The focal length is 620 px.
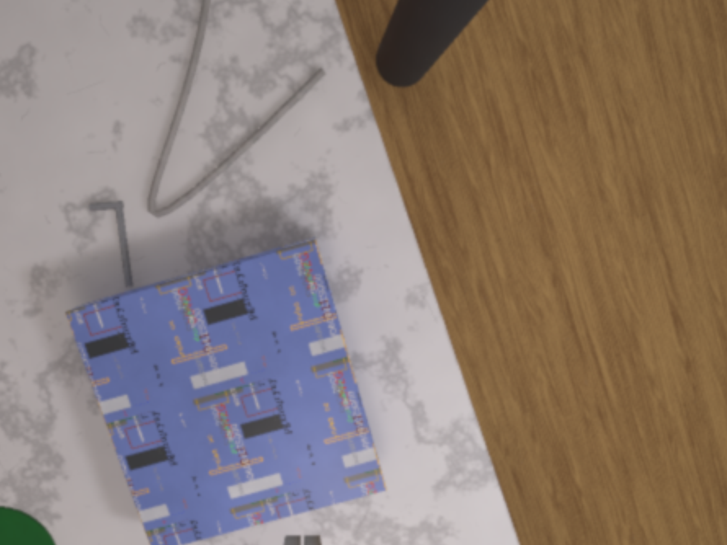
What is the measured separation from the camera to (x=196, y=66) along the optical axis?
439 millimetres

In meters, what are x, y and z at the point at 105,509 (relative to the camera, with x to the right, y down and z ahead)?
(-0.207, 0.191, 0.470)

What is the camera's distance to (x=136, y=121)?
443mm

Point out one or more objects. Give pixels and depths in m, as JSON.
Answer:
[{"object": "hex key", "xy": [121, 234], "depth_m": 0.445}, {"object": "box", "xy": [229, 395], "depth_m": 0.429}]

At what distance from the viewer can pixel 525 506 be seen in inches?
46.15

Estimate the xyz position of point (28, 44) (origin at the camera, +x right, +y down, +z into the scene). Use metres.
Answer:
(-0.236, -0.160, 0.431)

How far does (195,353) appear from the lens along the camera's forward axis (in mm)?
423

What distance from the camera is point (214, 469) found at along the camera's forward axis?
43.3 centimetres

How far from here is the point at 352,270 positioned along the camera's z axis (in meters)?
0.467

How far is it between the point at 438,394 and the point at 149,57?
1.072ft

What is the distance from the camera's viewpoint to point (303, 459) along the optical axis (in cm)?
43.8

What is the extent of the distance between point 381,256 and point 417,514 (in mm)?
211

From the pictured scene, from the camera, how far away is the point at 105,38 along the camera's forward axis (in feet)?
1.429
